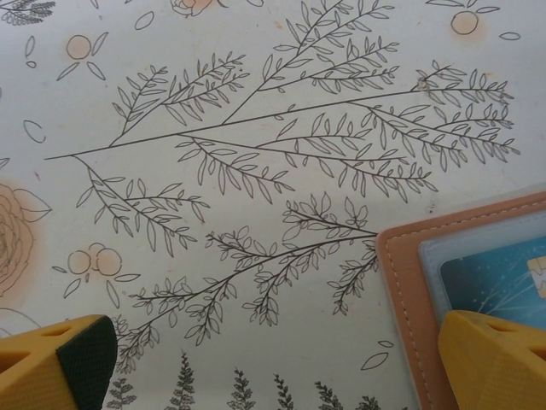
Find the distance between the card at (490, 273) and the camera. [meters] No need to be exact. Around 0.10 m.
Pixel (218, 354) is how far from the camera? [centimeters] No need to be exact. Around 11 cm.
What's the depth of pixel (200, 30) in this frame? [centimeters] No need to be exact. Around 12 cm.
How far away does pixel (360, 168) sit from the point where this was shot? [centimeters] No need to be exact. Around 11 cm.
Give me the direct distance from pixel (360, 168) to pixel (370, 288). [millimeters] Around 38 mm.
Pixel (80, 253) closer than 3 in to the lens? Nope.
